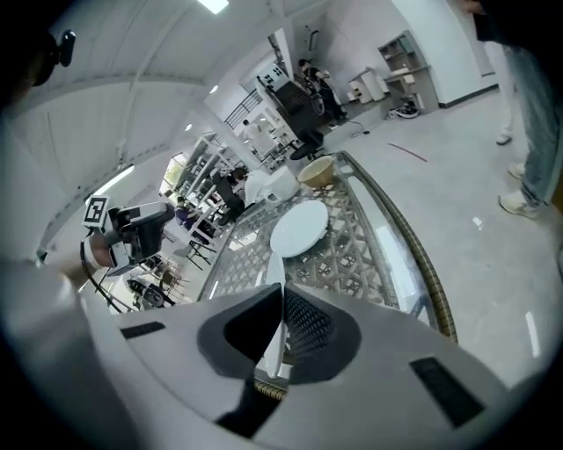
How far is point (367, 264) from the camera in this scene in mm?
168

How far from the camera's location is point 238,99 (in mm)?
5956

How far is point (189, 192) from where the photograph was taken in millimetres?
3098

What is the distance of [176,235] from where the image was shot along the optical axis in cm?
498.9

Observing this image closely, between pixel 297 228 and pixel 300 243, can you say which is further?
pixel 297 228

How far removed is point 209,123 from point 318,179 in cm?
327.7

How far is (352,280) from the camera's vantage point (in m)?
0.169

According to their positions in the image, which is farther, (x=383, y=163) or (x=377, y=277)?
(x=383, y=163)

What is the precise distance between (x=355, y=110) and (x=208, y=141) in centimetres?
342.4

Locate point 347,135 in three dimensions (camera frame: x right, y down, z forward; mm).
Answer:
(1278, -1743, 2317)

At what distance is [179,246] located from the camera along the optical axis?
498.0 cm

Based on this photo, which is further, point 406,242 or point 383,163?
point 383,163

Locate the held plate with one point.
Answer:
(274, 268)

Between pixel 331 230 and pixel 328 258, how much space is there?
6.2 cm

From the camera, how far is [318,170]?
1.346 feet

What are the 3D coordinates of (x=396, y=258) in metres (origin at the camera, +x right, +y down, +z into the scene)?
(0.148, 0.051, 0.143)

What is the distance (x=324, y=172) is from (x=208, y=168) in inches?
129.60

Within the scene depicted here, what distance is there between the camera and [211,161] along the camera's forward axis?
98.17 inches
